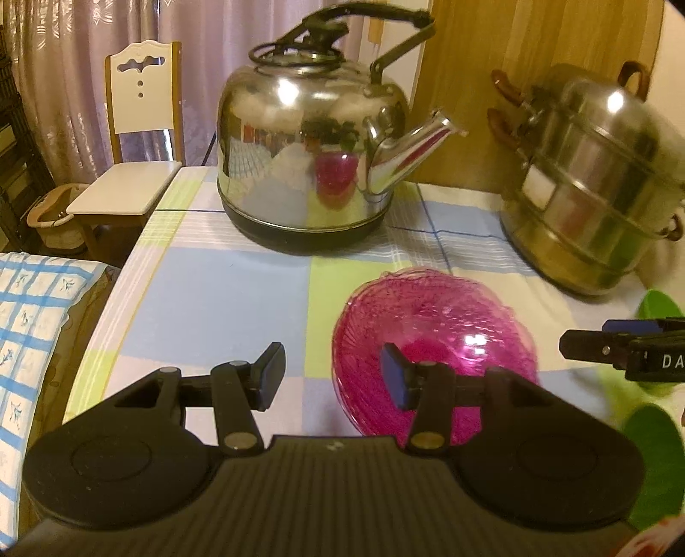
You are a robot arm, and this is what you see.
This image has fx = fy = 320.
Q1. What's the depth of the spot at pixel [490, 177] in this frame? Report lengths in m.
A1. Approximately 0.510 metres.

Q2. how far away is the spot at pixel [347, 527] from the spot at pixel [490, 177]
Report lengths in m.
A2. roughly 0.588 metres

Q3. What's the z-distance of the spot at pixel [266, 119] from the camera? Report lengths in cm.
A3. 27.0 centimetres.

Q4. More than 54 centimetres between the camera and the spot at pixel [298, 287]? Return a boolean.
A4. False

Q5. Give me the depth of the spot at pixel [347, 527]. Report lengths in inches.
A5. Depth: 1.5 inches.

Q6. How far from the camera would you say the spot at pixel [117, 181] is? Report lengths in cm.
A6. About 106.1 centimetres from the camera.

